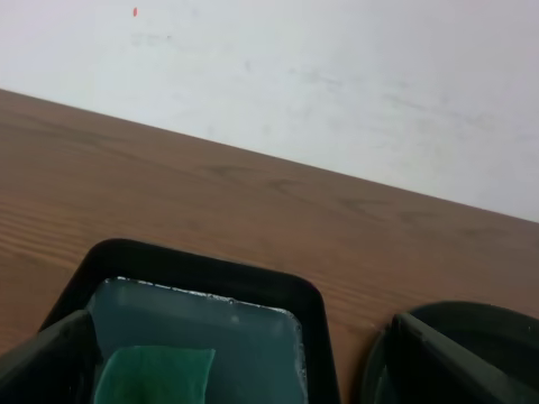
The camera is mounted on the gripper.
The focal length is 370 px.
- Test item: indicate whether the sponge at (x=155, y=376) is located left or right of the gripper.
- left
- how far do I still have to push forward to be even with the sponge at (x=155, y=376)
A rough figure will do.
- 0.08 m
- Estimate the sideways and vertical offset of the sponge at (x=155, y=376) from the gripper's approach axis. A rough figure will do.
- left: 0.05 m, then down: 0.12 m
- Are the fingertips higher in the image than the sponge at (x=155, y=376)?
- yes
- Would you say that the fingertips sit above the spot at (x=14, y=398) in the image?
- yes
